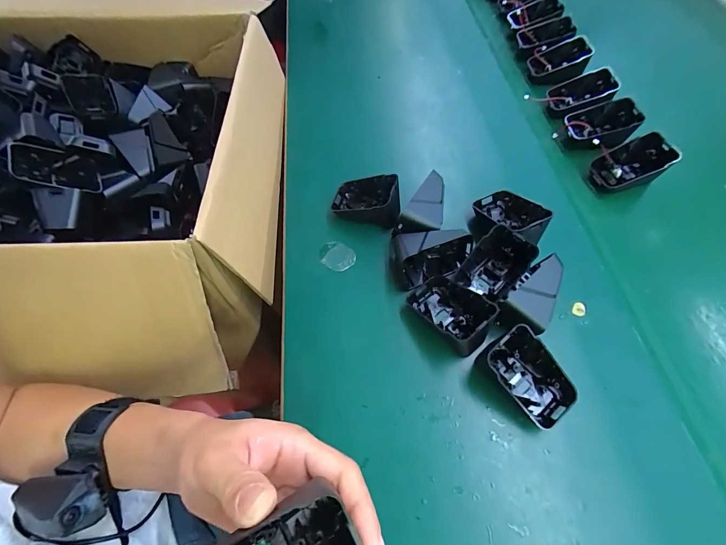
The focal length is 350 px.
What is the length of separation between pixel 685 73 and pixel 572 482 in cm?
156.7

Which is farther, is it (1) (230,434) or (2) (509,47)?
(2) (509,47)

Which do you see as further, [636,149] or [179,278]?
[636,149]

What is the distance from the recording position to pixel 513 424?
264 millimetres

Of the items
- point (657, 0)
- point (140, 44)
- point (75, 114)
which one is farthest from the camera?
point (657, 0)

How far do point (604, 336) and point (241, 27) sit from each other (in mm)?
542

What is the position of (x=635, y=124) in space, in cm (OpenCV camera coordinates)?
(28.7, -15.7, 37.2)

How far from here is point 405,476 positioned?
25.1cm

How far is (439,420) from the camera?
0.267 m

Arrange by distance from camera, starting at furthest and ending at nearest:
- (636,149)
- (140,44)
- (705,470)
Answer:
(140,44) → (636,149) → (705,470)

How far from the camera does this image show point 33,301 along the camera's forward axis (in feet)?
0.941

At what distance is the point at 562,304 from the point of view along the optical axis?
30.3 cm

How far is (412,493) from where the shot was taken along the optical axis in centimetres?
24.5

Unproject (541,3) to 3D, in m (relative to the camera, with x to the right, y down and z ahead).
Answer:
(0.258, -0.388, 0.507)

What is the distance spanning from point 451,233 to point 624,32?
4.635 ft

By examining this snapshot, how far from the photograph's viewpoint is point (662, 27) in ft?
3.720

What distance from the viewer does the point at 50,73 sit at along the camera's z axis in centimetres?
41.3

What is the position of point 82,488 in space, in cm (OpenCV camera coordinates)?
(-18.9, 14.5, 23.1)

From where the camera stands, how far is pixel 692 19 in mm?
1089

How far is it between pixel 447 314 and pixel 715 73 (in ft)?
4.928

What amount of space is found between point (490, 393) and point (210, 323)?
0.249 metres

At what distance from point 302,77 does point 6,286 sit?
579 mm

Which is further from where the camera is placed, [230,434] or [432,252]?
[432,252]
